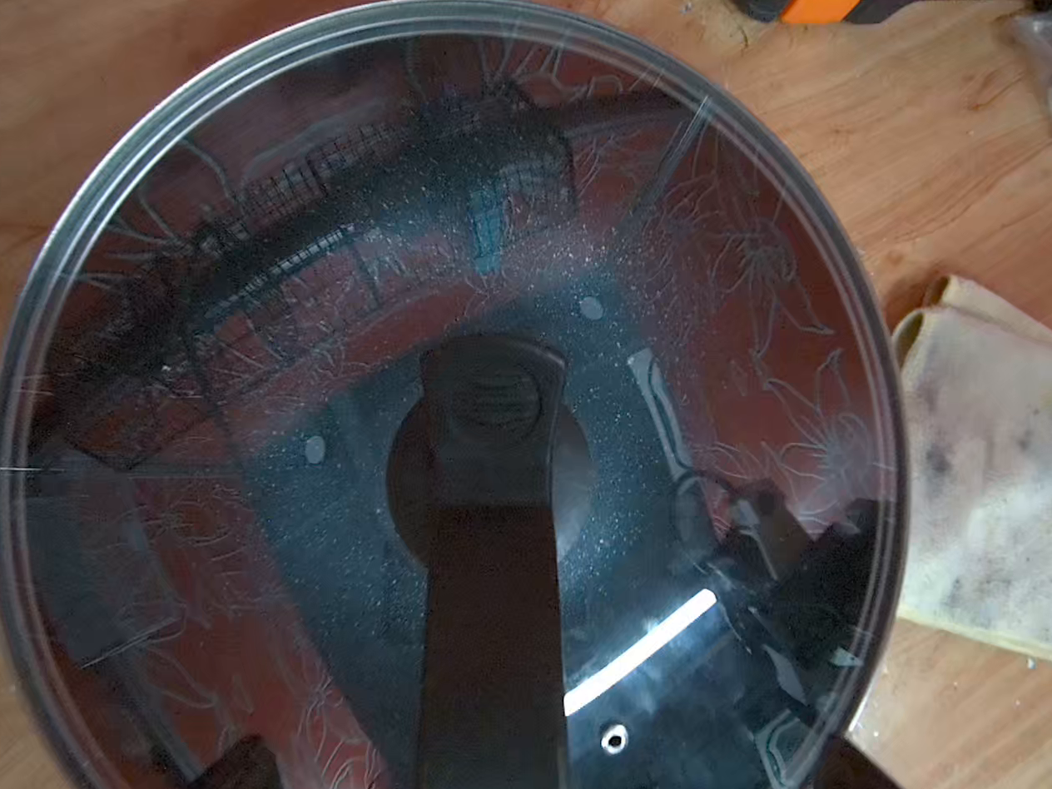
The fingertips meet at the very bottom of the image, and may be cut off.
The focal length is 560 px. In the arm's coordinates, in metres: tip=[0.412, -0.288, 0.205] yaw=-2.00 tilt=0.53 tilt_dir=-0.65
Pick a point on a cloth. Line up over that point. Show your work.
Cloth: pixel (1024, 419)
Spot straight below the gripper: (495, 575)
Offset right in the image ≈ 0.285 m
Offset up in the image ≈ 0.074 m
Image right, in the arm's axes = (cos(yaw), sin(yaw)) = (cos(-2.00), sin(-2.00)) = (-0.416, -0.909)
Image up, in the arm's axes = (-sin(yaw), cos(yaw)) = (0.909, -0.416)
Move = offset right × image right + offset up × image up = 0.285 × (-0.416, -0.909) + 0.074 × (0.909, -0.416) = (-0.051, -0.290) m
New position = tip + move = (0.412, -0.288) + (-0.051, -0.290) = (0.361, -0.578) m
Distance to move = √((-0.051)² + (-0.290)²) = 0.294 m
Lined up already (within 0.02 m)? 0.294 ≥ 0.02, so no
